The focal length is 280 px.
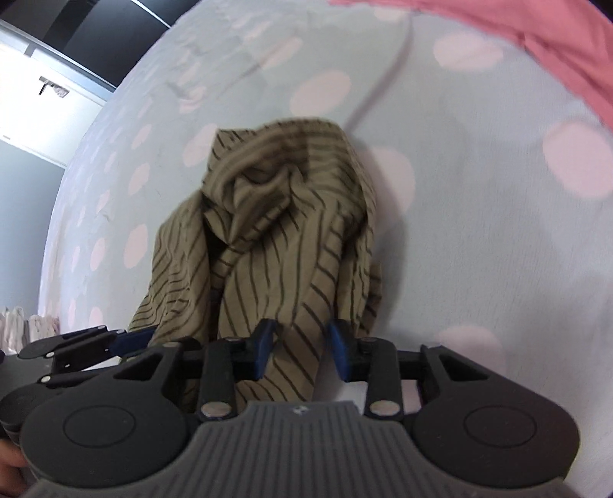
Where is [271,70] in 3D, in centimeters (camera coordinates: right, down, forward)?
(-4.0, -25.3, 32.8)

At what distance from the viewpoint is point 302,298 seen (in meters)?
0.15

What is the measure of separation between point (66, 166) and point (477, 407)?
3.15 metres

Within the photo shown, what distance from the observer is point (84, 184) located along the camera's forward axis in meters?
0.72

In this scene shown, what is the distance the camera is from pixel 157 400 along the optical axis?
0.179ft

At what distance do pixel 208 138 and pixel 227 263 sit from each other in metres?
0.24

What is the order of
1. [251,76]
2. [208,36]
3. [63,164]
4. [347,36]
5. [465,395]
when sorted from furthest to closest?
[63,164] → [208,36] → [251,76] → [347,36] → [465,395]

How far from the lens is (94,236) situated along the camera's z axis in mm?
508

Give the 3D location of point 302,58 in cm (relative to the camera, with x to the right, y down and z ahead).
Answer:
(0.1, -25.4, 30.3)

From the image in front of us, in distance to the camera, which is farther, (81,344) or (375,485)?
(81,344)

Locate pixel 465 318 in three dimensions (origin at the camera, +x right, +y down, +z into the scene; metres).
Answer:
(0.101, 0.037, 0.153)

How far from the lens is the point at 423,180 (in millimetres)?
189

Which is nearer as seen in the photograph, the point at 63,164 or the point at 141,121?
the point at 141,121

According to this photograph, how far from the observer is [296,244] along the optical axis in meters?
0.17

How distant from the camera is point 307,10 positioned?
0.34 meters

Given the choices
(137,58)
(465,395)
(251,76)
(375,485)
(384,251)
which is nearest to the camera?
(375,485)

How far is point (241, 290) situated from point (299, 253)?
0.04 metres

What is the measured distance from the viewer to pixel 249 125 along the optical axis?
31.1 centimetres

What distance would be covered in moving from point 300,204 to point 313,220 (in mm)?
22

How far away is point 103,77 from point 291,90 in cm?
240.2

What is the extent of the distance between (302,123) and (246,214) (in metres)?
0.08

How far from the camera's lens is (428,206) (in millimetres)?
183

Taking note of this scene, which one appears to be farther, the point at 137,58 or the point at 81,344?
the point at 137,58
